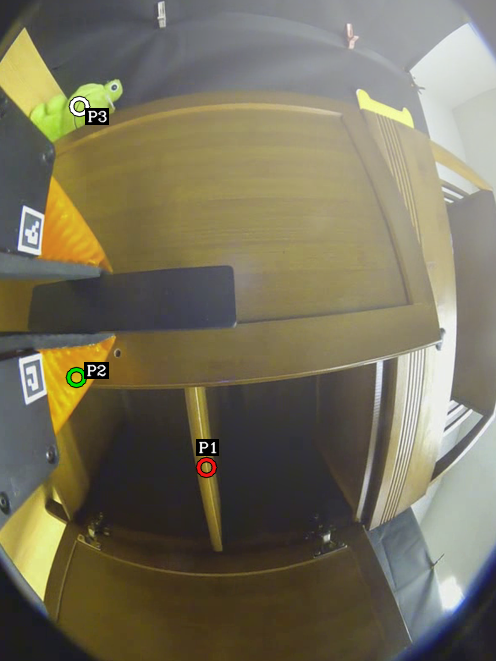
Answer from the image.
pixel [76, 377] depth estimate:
9.3 centimeters.
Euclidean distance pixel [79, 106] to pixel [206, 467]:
58.1 centimeters.
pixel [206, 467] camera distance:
27.6 centimeters.
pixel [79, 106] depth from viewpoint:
24.1 centimeters.
